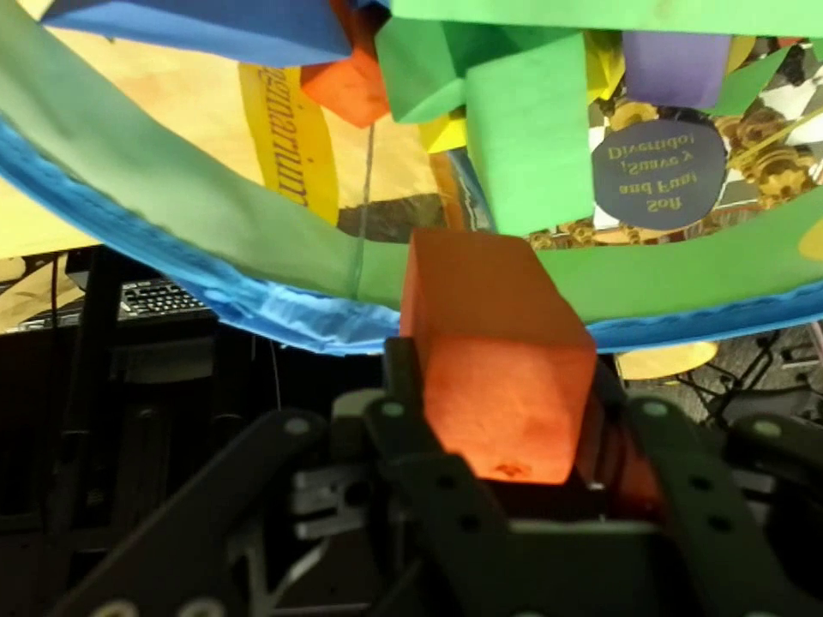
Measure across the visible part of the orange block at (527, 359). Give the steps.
Actual size ≈ 4.0 cm
Edge pixels: (417, 351), (595, 365)
Size in the image = √((595 − 417)² + (365 − 351)²) = 179 px
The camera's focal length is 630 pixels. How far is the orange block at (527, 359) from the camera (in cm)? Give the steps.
Distance = focal length × actual size / size in the image = 630 × 4.0 / 179 = 14.1 cm
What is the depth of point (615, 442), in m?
0.13
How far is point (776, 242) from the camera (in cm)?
22.9
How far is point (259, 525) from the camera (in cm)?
9.4
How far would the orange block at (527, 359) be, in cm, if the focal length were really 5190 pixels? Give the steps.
Distance = focal length × actual size / size in the image = 5190 × 4.0 / 179 = 116.0 cm
